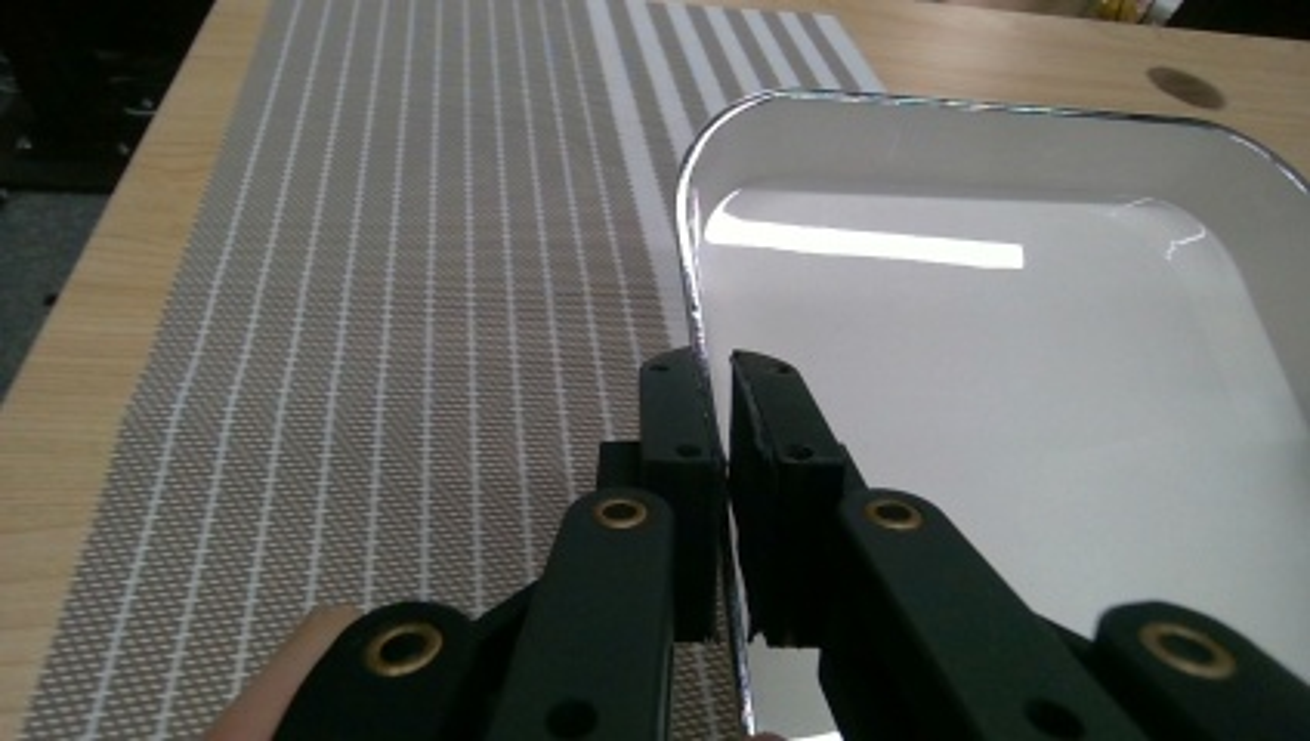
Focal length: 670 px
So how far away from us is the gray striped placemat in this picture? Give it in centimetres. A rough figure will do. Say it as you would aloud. Twenty-two centimetres
